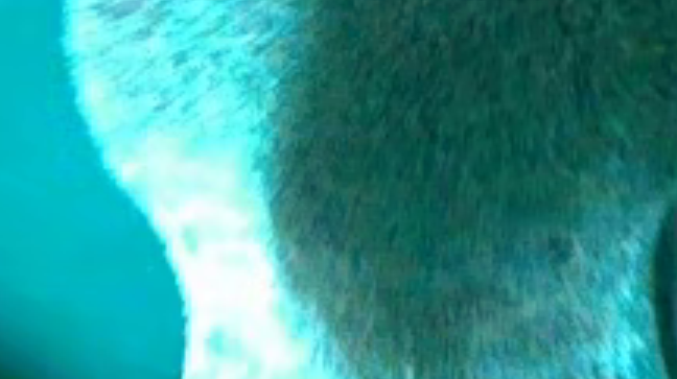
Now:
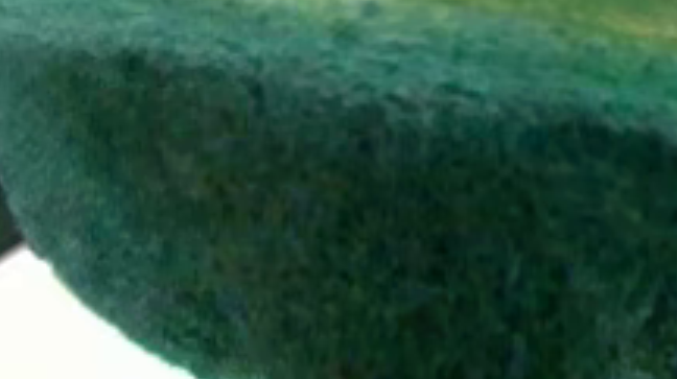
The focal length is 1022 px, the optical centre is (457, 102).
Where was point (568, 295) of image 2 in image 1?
moved
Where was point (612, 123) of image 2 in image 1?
moved
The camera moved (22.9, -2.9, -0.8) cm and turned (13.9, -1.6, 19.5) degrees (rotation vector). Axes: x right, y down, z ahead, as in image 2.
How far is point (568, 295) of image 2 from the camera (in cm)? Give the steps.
Same point in image 1: it moved, so can't triangulate
Depth ≈ 7.1 cm
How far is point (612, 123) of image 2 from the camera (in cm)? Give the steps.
Same point in image 1: it moved, so can't triangulate
Depth ≈ 6.8 cm
